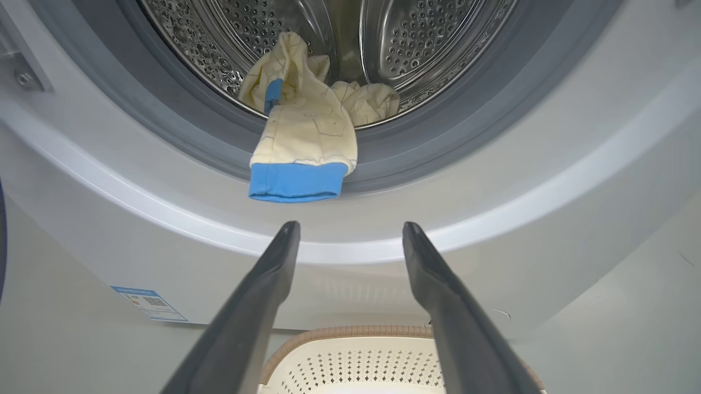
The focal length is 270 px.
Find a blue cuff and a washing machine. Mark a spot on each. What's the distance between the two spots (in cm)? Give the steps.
Blue cuff: at (295, 183), depth ≈ 19.4 cm
Washing machine: at (520, 192), depth ≈ 22.2 cm
Difference across the image ≈ 18.1 cm
Depth difference = 22.2 − 19.4 = 2.8 cm
Straight-line distance = √(difference across the image² + depth difference²) = √(18.1² + 2.8²) = 18.3 cm
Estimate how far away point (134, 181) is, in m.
0.229
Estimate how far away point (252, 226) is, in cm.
26.9
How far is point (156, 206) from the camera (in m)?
0.238
